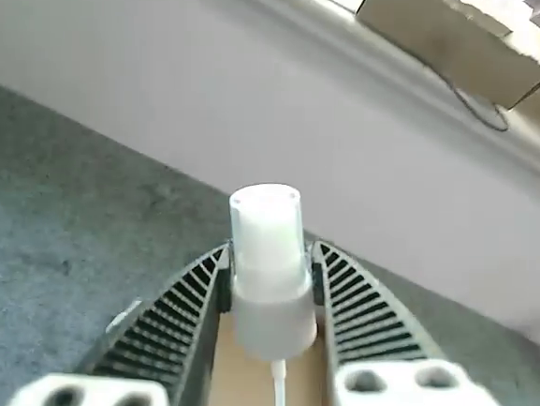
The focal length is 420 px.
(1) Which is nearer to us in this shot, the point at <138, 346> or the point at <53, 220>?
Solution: the point at <138, 346>
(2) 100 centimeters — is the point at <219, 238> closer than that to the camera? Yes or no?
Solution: yes
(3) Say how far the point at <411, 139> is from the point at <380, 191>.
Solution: approx. 8.0 centimeters
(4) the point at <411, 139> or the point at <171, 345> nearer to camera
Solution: the point at <171, 345>
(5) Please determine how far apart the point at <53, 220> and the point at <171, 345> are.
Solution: approx. 37.4 centimeters
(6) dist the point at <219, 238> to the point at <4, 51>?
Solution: approx. 31.3 centimeters
